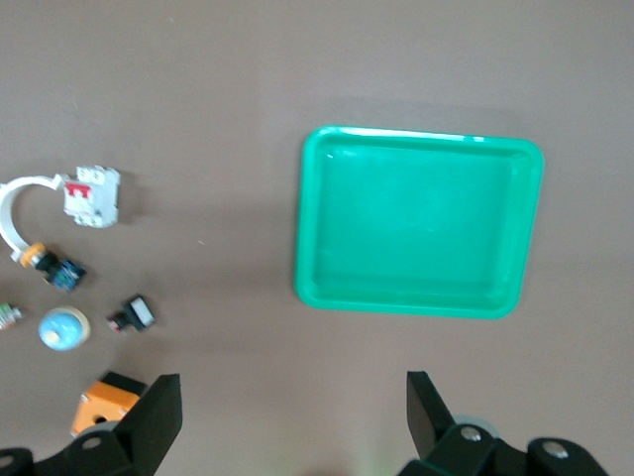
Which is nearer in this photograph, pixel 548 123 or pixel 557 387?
pixel 548 123

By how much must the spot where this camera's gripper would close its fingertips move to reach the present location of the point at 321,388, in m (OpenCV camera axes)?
(0.014, 0.186, 0.468)

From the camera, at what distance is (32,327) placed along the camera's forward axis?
2.014 ft

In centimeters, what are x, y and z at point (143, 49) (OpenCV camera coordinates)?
(-24.2, -26.1, 52.1)

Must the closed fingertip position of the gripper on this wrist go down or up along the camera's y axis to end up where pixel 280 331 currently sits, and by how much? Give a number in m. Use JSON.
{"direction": "down", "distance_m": 0.087}

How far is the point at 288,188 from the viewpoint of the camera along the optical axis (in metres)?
0.562

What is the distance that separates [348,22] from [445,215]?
11.87 inches

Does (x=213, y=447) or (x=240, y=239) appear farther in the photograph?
(x=213, y=447)

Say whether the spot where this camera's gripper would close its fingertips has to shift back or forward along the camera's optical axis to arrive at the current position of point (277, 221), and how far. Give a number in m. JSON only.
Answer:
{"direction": "forward", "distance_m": 0.408}

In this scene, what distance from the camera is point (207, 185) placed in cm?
56.2

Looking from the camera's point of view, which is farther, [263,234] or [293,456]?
[293,456]

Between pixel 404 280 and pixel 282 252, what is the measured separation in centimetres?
19.2

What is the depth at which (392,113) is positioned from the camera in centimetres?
53.7

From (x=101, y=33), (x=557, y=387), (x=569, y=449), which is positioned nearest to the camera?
(x=569, y=449)

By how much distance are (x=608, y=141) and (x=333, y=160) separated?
0.394 m

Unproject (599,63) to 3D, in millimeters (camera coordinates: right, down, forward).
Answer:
(384, -240, 520)

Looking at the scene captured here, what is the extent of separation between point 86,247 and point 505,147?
2.074 feet

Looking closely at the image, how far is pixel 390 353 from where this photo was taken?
0.617 meters

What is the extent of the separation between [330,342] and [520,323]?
0.995 ft

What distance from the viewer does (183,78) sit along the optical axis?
53.0cm

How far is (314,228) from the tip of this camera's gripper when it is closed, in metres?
0.407

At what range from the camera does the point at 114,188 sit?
55.0 centimetres

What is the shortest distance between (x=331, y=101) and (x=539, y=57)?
290 millimetres

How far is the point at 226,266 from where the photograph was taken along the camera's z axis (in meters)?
0.588

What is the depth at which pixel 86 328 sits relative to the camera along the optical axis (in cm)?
60.5

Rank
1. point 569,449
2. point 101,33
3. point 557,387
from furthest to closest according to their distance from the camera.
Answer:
point 557,387, point 101,33, point 569,449

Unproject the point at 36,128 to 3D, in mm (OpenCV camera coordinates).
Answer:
(-407, -160, 546)
